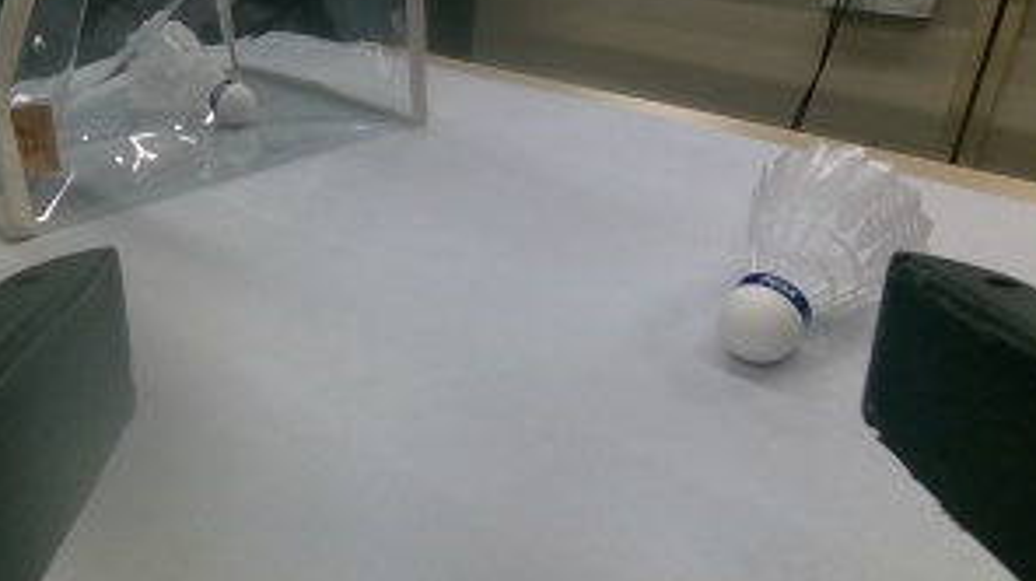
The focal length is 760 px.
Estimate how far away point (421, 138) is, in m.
0.458
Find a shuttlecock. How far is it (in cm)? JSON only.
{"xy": [838, 211], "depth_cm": 25.5}
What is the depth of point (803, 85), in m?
1.265
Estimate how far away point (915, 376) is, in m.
0.076
